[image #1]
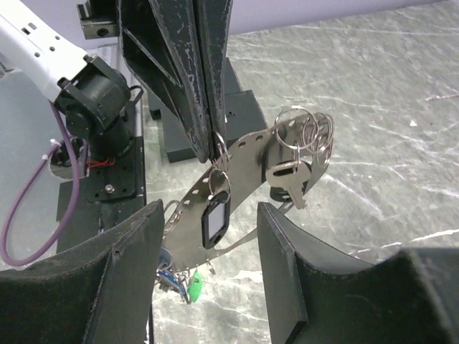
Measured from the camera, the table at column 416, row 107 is 0.522 m away.
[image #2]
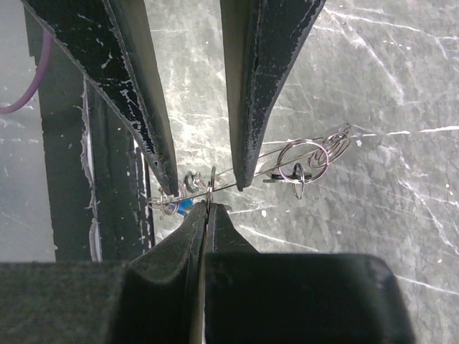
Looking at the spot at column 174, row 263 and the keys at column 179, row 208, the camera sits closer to the spot at column 174, row 263.
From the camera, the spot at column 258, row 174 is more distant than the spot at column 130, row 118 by 0.287 m.
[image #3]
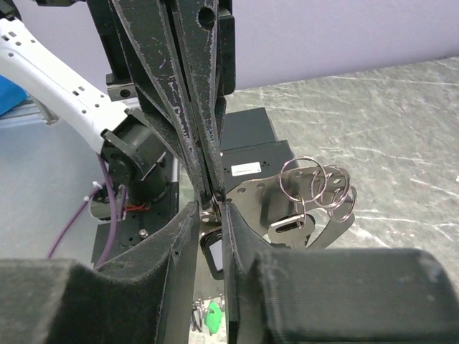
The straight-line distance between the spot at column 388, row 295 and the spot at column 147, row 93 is 0.156 m.
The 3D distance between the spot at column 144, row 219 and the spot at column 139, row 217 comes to 0.009 m.
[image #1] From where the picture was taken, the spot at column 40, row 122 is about 0.542 m away.
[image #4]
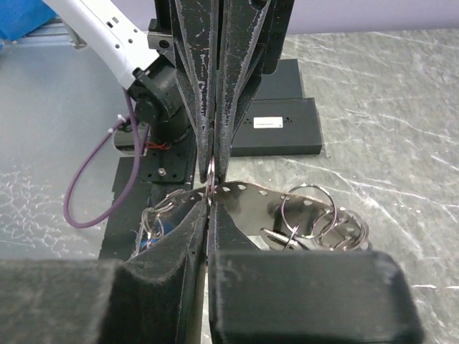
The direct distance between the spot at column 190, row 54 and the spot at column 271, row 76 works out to 0.460 m.
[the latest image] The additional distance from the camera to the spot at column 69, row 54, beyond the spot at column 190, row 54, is 0.542 m.
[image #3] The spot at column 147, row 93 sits 0.165 m from the camera.
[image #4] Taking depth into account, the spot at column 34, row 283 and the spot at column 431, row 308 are 0.454 m apart.
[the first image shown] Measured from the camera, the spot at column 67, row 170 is 0.465 m away.
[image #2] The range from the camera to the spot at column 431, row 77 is 0.377 m.
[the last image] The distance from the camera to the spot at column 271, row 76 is 0.564 m.
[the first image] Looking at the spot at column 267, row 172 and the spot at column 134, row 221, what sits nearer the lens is the spot at column 134, row 221.
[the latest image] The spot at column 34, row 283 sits 0.032 m from the camera.
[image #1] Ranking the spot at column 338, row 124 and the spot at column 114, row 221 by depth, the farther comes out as the spot at column 338, row 124.
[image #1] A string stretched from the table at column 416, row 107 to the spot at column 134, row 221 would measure 0.549 m.
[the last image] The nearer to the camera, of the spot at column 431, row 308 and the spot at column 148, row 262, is the spot at column 148, row 262.
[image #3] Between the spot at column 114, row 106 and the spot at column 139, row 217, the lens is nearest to the spot at column 114, row 106.
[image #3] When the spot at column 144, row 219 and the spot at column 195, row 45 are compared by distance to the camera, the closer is the spot at column 195, row 45.
